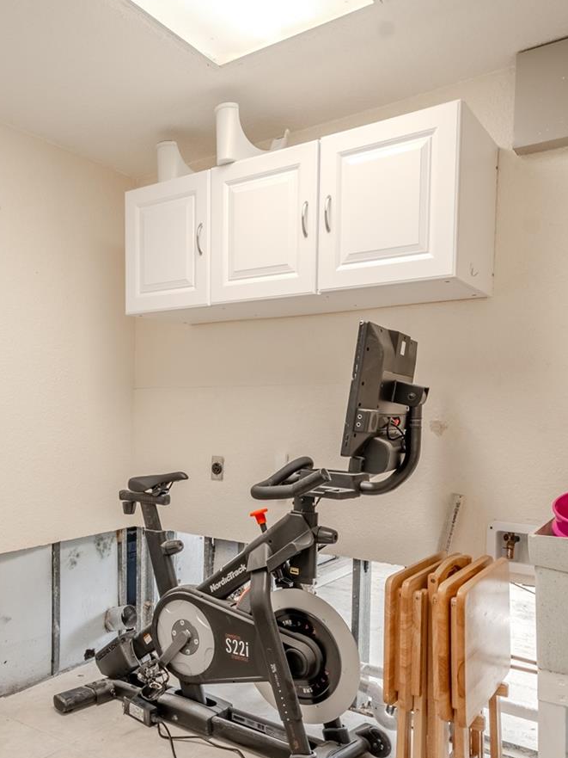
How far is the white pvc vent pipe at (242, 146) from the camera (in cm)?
254.7
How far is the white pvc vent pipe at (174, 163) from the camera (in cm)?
287.7
